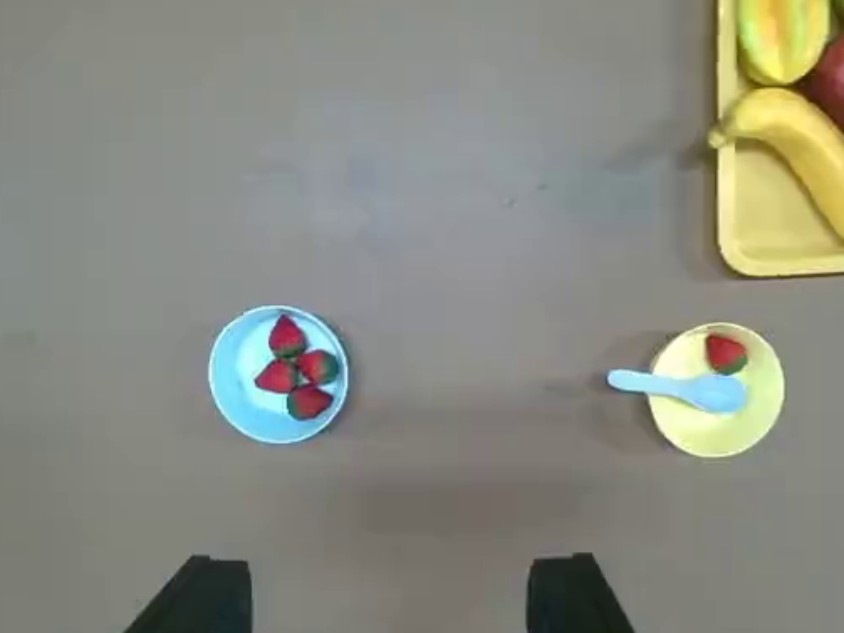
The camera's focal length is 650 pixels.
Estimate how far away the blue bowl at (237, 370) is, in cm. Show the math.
Physical size: about 12.0 cm
Opposite edges: (279, 306), (279, 444)
Size in pixels = 444 - 306 = 138 px
Distance from the camera = focal length * physical size / size in pixels = 650 * 12.0 / 138 = 56.5 cm
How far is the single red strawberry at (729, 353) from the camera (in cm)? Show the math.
Physical size: about 3.5 cm
Opposite edges: (705, 353), (747, 353)
Size in pixels = 747 - 705 = 42 px
Distance from the camera = focal length * physical size / size in pixels = 650 * 3.5 / 42 = 54.2 cm
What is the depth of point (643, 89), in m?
0.574
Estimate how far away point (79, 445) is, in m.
0.614
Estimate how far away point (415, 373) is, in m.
0.607
